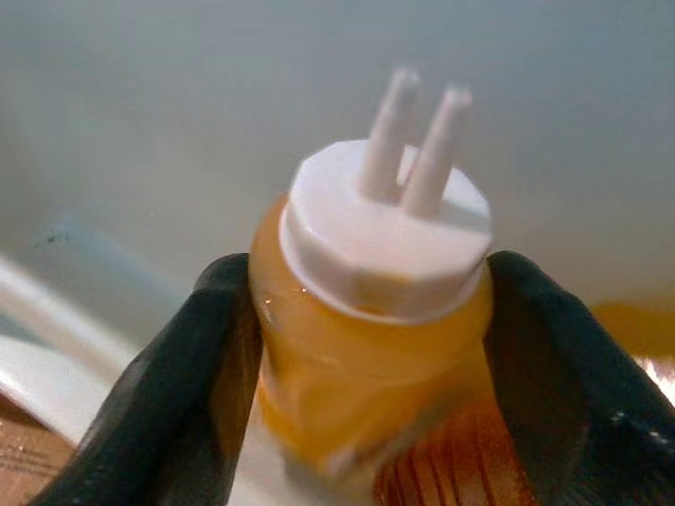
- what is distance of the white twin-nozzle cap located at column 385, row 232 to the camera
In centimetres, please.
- 6.5cm.
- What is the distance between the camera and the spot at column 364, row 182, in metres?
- 0.067m.
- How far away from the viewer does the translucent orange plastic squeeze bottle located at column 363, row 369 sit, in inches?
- 2.6in.
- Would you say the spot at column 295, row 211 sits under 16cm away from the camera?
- Yep.
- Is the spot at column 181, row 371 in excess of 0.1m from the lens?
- Nope.
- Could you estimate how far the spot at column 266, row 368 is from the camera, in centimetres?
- 8.3cm.
